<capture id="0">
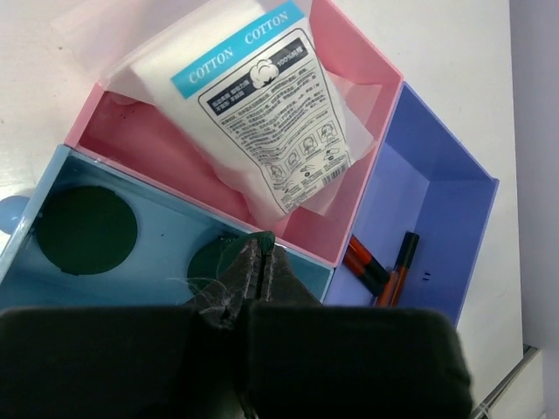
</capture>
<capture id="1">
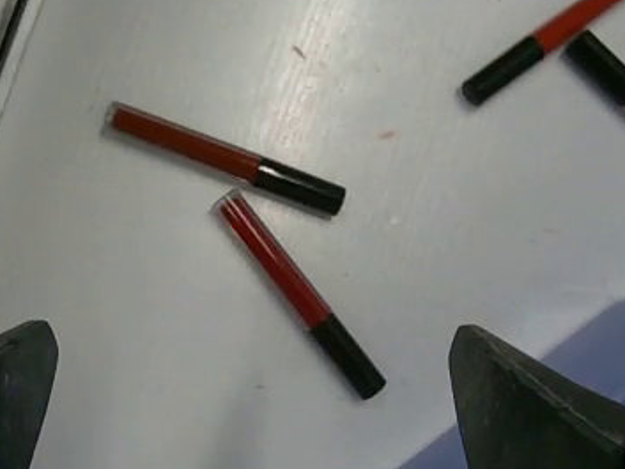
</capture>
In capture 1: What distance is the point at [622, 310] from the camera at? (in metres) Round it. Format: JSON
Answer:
{"answer_m": 0.32}
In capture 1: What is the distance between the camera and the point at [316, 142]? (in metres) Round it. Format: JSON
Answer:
{"answer_m": 0.30}
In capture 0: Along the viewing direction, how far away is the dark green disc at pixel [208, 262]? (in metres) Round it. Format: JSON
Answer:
{"answer_m": 0.24}
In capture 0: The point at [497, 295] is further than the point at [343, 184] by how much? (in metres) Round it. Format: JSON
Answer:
{"answer_m": 0.27}
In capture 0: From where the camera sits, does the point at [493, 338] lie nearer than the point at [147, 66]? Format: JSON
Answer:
{"answer": false}
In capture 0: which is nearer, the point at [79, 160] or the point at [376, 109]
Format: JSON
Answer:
{"answer": "point at [79, 160]"}
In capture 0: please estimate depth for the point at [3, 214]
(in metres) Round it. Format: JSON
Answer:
{"answer_m": 0.16}
